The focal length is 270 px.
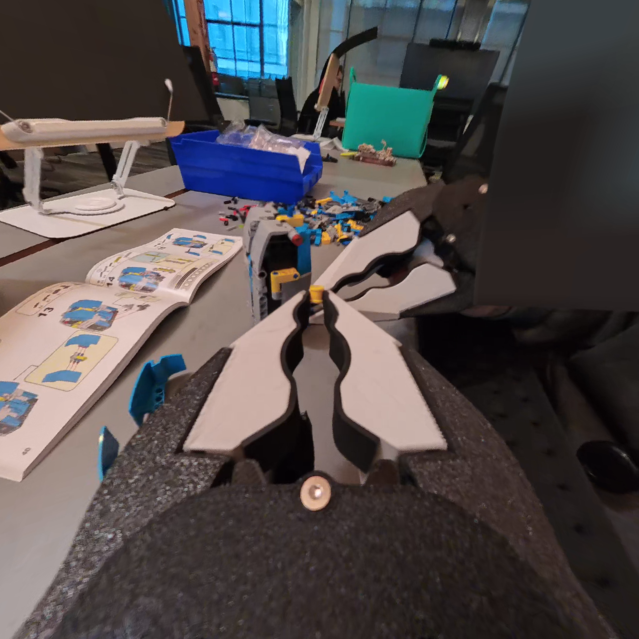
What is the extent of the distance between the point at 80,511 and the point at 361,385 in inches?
7.35

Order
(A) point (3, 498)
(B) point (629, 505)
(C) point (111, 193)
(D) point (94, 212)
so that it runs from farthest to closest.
(C) point (111, 193), (D) point (94, 212), (B) point (629, 505), (A) point (3, 498)

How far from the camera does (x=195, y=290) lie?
12.19 inches

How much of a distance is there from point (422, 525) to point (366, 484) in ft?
0.041

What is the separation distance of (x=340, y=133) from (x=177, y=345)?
3232mm

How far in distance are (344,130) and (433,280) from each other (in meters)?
1.479

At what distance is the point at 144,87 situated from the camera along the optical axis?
431 millimetres

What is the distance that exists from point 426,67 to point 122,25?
646.7 cm

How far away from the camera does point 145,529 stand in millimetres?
47

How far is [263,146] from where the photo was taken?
0.604 metres

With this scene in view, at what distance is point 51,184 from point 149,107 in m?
3.024

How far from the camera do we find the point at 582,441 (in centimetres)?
22.5

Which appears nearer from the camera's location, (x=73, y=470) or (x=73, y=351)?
(x=73, y=470)

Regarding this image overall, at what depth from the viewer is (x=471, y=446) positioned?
64 mm

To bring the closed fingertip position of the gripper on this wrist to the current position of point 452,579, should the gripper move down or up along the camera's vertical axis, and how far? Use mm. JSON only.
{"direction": "down", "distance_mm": 55}

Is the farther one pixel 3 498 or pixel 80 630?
pixel 3 498

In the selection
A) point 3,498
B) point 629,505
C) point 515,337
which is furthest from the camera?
point 515,337

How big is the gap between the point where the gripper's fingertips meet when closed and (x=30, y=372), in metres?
0.236

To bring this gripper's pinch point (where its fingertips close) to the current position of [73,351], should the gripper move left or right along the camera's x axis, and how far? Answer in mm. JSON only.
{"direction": "left", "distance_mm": 203}

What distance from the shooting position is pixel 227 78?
4.758m

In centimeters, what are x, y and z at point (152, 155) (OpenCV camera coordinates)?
(-236.4, -231.7, 379.7)

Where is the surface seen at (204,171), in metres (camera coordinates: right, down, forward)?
(-0.251, -0.322, 0.583)

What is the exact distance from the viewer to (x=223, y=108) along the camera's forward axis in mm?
4462

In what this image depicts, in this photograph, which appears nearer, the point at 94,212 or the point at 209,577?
the point at 209,577

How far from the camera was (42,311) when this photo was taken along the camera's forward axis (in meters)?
0.247

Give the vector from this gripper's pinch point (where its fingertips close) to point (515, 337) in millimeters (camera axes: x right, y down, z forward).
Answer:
(200, 33, 122)

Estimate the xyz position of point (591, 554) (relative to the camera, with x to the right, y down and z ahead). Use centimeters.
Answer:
(14.1, 12.2, 13.9)
